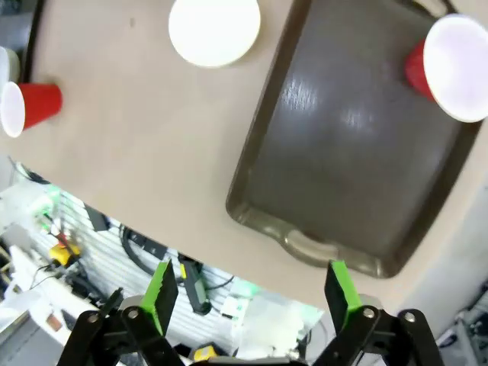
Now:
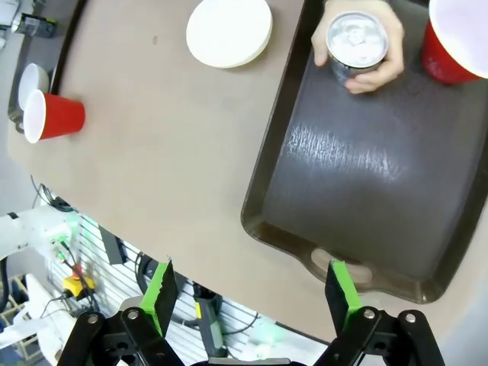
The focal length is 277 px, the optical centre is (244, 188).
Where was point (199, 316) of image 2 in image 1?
[184, 276]
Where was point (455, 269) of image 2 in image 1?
[411, 253]
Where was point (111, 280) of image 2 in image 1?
[96, 245]
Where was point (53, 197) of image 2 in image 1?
[32, 171]
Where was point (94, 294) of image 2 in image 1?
[80, 259]
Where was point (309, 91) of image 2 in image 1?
[291, 90]
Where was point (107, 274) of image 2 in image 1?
[91, 240]
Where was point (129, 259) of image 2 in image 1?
[113, 225]
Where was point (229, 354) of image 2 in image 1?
[212, 306]
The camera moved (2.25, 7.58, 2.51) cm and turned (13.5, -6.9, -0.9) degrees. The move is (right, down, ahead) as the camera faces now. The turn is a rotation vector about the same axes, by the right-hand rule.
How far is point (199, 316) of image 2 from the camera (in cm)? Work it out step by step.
In image 1: (184, 276)
Lens distortion: too large to triangulate
Depth ≈ 55.8 cm
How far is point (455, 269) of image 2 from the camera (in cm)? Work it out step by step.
In image 1: (411, 253)
Lens distortion: too large to triangulate
Depth ≈ 25.8 cm
